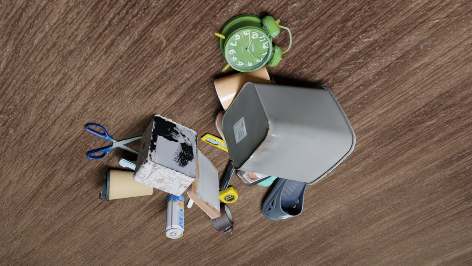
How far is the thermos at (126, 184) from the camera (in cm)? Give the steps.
Opposite edges: (103, 184), (153, 190)
True span across the view ≈ 14.4 cm
Apparent span = √((153 − 103)² + (190 − 184)²) = 50 px
Focal length ≈ 340 px
Distance = focal length × true span ÷ apparent span = 340 × 14.4 ÷ 50 = 97.9 cm
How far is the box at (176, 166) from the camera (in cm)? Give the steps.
Opposite edges: (154, 115), (218, 216)
True span across the view ≈ 30.9 cm
Apparent span = √((218 − 154)² + (216 − 115)²) = 120 px
Distance = focal length × true span ÷ apparent span = 340 × 30.9 ÷ 120 = 87.5 cm
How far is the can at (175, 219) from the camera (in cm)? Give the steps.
Opposite edges: (175, 195), (174, 238)
True span across the view ≈ 13.2 cm
Apparent span = √((175 − 174)² + (238 − 195)²) = 43 px
Distance = focal length × true span ÷ apparent span = 340 × 13.2 ÷ 43 = 104.4 cm
